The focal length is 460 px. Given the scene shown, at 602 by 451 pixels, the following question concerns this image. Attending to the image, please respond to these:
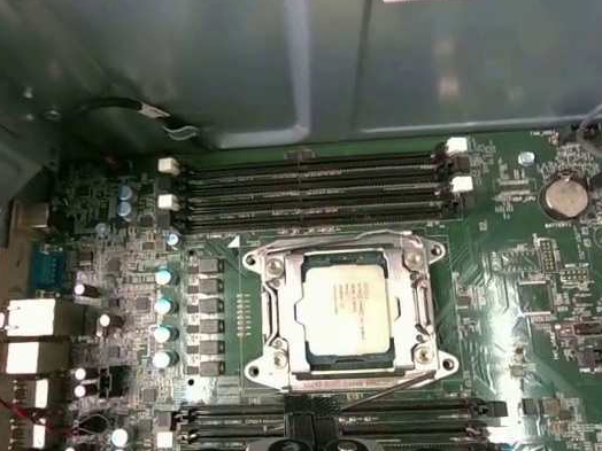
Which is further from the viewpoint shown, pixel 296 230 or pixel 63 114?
pixel 296 230

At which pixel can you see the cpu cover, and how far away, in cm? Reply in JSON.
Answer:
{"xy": [283, 301], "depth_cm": 22.5}

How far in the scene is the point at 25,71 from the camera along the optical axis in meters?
0.174

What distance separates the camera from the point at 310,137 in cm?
24.7

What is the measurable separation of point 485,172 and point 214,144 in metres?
0.146

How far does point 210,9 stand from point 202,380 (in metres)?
0.166

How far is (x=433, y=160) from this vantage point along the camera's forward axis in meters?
0.239

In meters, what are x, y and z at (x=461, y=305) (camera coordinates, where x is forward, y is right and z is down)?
(0.226, 0.079, 0.040)

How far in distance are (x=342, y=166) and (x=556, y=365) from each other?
5.58 inches

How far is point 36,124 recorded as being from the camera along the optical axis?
7.77 inches

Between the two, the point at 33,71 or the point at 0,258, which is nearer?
the point at 33,71

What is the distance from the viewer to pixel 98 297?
23.5 centimetres

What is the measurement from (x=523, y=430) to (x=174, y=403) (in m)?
0.167

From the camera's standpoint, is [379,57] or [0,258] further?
[0,258]

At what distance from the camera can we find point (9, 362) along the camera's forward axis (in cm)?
20.2

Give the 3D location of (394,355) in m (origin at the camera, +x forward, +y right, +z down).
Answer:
(0.216, 0.044, 0.062)

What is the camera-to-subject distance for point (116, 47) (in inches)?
6.71

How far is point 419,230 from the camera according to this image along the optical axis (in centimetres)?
23.6
